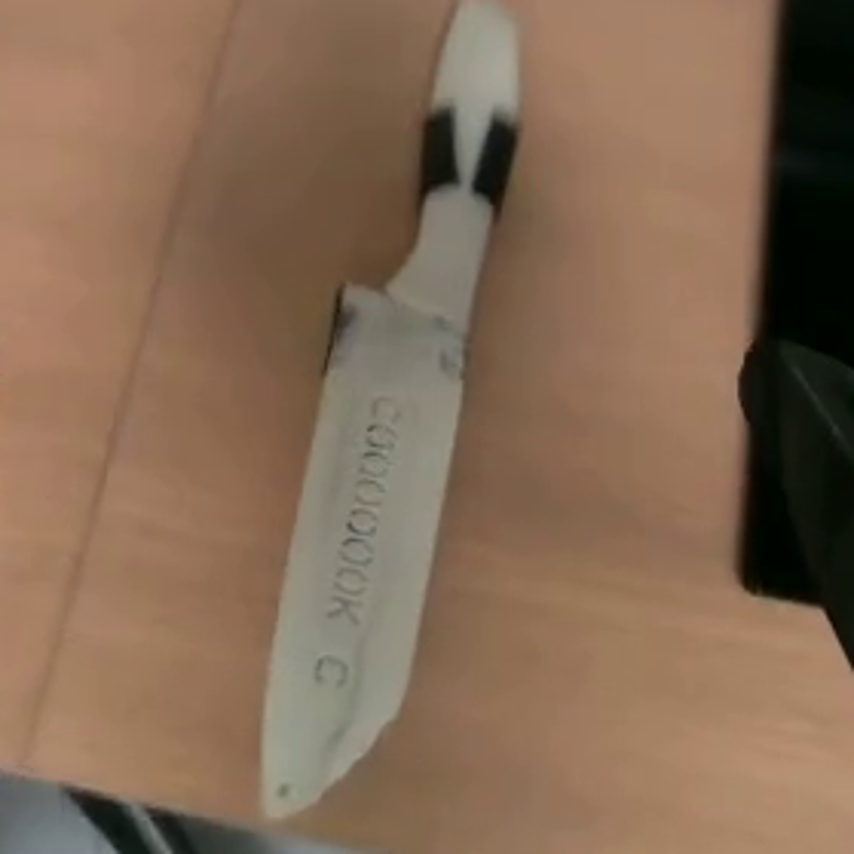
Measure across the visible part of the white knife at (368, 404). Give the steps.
Real size: about 4.5 cm
Edges: (318, 395), (457, 422)
Size in pixels = sqrt((457 - 318)^2 + (422 - 395)^2) = 142 px
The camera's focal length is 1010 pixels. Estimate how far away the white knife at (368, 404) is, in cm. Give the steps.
Distance from the camera = focal length * real size / size in pixels = 1010 * 4.5 / 142 = 32.0 cm
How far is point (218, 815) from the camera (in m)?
0.296
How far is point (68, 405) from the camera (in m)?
0.341
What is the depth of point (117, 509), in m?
0.328
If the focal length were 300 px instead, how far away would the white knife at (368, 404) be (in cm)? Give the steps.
Distance from the camera = focal length * real size / size in pixels = 300 * 4.5 / 142 = 9.5 cm
